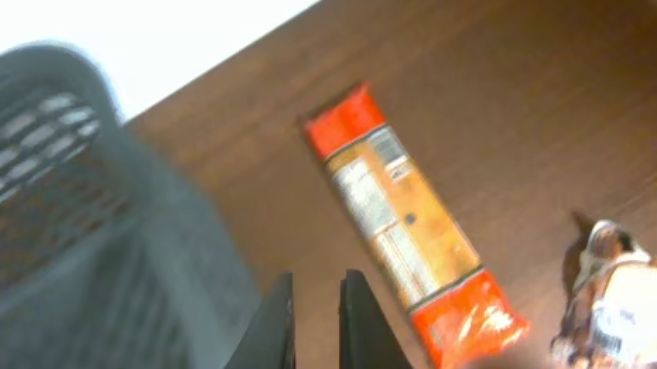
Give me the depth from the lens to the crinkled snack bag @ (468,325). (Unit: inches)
Around 17.1 inches.
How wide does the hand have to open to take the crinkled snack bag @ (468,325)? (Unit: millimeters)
The crinkled snack bag @ (468,325): about 89 millimeters.
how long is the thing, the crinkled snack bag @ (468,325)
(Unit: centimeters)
Somewhere around 30.0 centimeters.
